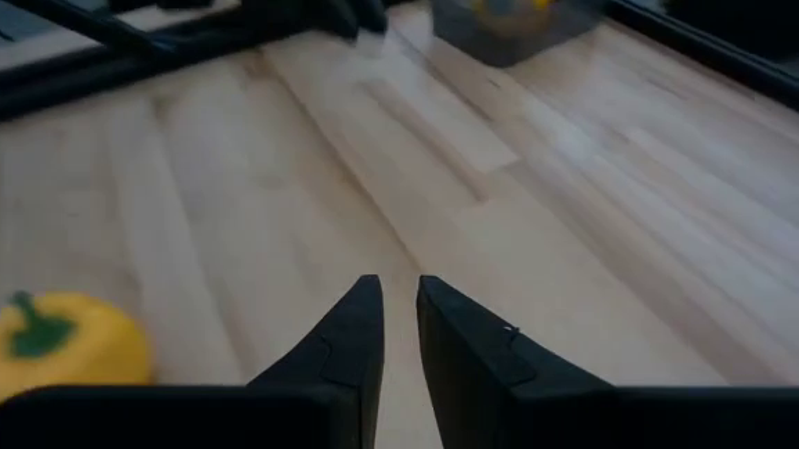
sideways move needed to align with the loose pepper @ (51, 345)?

15.9 cm to the left

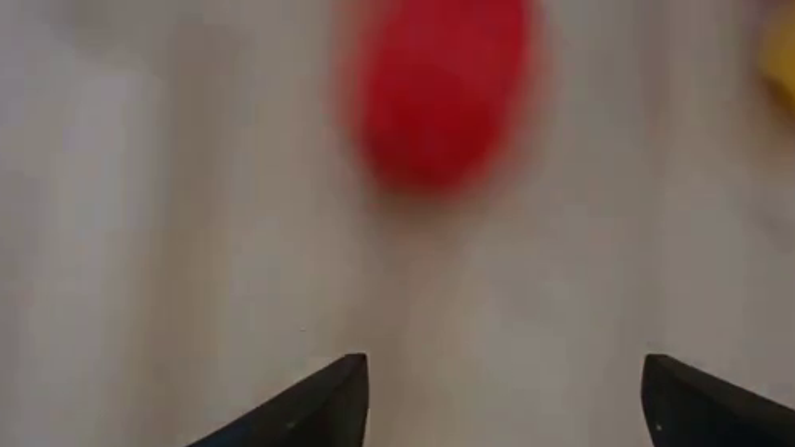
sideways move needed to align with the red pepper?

2.0 cm to the left

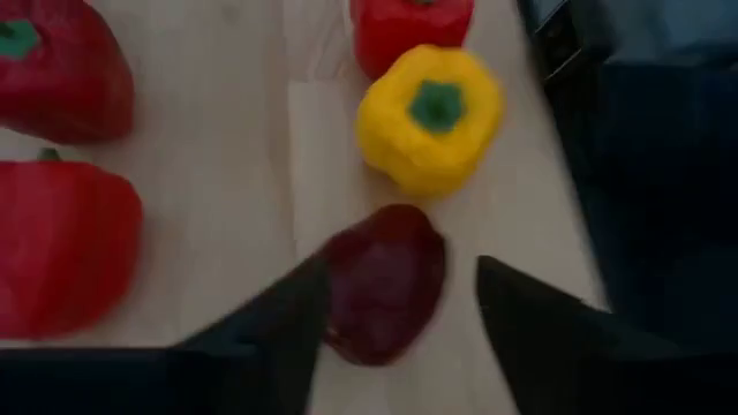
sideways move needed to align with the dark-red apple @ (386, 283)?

0.4 cm to the left

